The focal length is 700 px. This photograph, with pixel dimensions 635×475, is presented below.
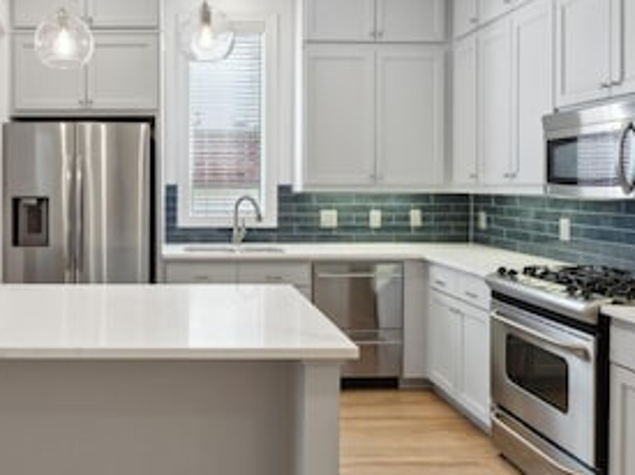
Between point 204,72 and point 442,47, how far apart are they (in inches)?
61.5

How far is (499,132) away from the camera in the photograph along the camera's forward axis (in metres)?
4.07

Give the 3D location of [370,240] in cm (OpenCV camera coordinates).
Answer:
(33, 1, 497)

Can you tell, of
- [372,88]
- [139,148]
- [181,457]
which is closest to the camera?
[181,457]

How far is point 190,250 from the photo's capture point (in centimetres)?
432

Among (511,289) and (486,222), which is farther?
(486,222)

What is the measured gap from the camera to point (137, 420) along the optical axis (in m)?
2.17

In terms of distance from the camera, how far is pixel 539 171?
370 centimetres

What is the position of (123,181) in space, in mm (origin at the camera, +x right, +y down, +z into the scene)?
(-1109, -322, 3865)

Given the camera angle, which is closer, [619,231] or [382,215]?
[619,231]

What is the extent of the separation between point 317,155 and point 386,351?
1.28 metres

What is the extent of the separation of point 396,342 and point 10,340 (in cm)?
302

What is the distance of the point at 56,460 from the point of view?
2130mm

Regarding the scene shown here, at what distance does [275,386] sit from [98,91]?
2.48 m

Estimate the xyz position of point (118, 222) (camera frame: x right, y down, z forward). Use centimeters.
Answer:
(-113, -8, 386)

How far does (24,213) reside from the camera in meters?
3.79

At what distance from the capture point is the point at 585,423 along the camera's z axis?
2.76m

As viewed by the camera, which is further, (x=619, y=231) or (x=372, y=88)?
(x=372, y=88)

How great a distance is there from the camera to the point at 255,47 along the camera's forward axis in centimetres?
480

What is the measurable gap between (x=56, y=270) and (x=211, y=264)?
2.95ft

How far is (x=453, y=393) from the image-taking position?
4123 millimetres

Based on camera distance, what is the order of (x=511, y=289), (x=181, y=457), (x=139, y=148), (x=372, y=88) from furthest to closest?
(x=372, y=88)
(x=139, y=148)
(x=511, y=289)
(x=181, y=457)

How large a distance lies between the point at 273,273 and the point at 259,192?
0.80 metres
